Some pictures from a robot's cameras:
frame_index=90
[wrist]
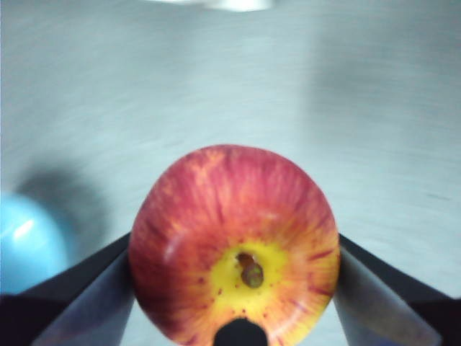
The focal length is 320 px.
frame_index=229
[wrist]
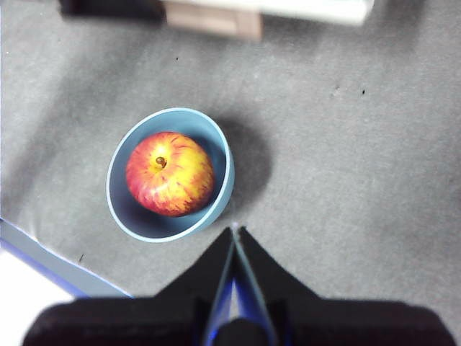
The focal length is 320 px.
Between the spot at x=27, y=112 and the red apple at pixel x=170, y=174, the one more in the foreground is the red apple at pixel x=170, y=174.
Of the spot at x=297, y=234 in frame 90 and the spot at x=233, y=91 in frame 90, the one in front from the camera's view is the spot at x=297, y=234 in frame 90.
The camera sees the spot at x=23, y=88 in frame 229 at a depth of 0.476 metres.
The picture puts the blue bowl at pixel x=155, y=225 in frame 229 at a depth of 0.298 metres.
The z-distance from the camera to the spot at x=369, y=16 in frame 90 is 0.293 metres.
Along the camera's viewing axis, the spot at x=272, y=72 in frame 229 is 0.340 metres out.
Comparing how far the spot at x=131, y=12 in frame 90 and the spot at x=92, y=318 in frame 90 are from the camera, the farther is the spot at x=131, y=12 in frame 90.
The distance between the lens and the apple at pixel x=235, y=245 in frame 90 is 0.087 metres.
